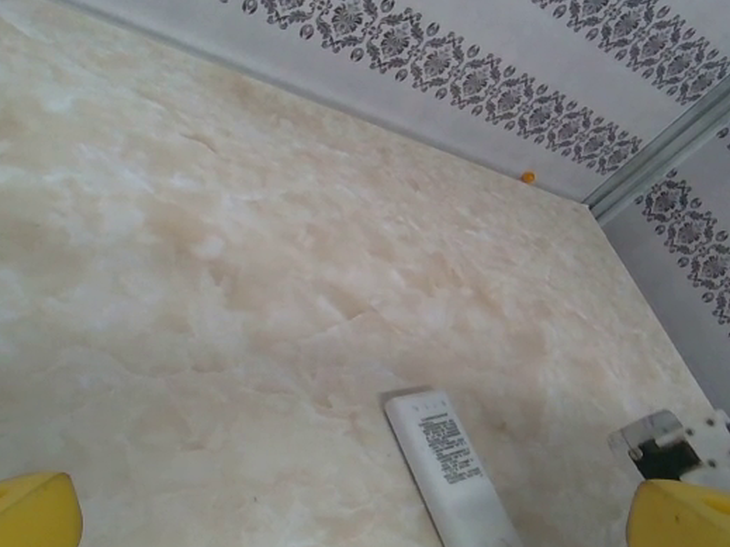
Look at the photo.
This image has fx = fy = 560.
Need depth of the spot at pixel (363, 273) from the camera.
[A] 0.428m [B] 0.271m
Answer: [A]
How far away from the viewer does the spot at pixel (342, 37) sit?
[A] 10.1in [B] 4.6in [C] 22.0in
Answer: [C]
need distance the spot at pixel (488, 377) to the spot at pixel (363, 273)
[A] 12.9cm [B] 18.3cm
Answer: [A]
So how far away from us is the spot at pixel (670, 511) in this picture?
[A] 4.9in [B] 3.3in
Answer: [B]
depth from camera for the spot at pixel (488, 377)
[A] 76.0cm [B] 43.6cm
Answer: [B]
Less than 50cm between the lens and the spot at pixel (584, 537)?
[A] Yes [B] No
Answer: [A]
